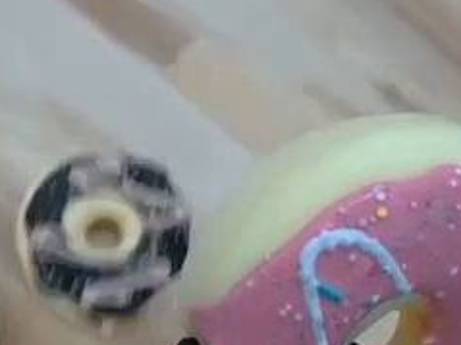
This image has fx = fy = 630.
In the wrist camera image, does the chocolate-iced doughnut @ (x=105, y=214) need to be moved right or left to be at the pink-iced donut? right
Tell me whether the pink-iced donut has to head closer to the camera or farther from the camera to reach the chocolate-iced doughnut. farther
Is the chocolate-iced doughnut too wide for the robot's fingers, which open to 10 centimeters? No.
